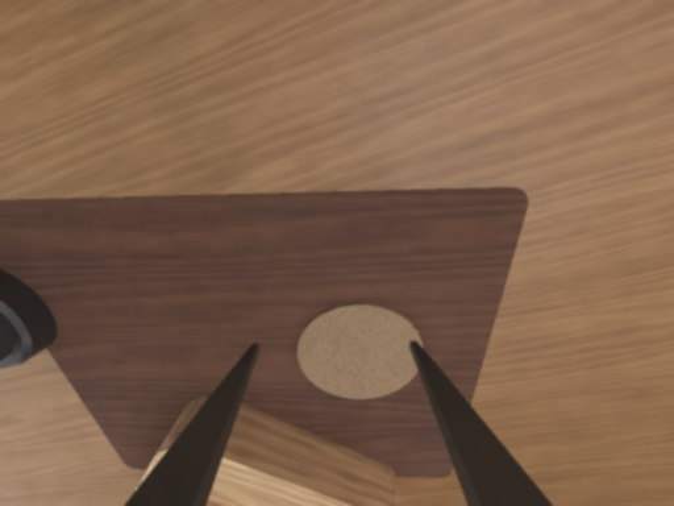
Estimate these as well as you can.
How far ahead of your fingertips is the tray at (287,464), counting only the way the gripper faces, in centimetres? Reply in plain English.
Measured along the approach axis, the fingertips are short of the tray at (287,464) by 1.7 centimetres.
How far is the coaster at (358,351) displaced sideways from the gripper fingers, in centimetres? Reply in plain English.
Relative to the jaws, the side-to-side position of the coaster at (358,351) is 1.9 centimetres right.
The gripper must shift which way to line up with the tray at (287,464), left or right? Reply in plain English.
With respect to the fingers, the tray at (287,464) is located on the left.
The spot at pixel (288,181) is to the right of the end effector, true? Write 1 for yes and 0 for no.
0
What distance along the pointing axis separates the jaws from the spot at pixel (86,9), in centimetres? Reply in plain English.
The forward offset of the spot at pixel (86,9) from the gripper's fingertips along the tool axis is 5.4 centimetres.
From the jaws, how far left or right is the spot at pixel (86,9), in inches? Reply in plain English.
Laterally, the spot at pixel (86,9) lies away from the gripper tips by 4.7 inches left.
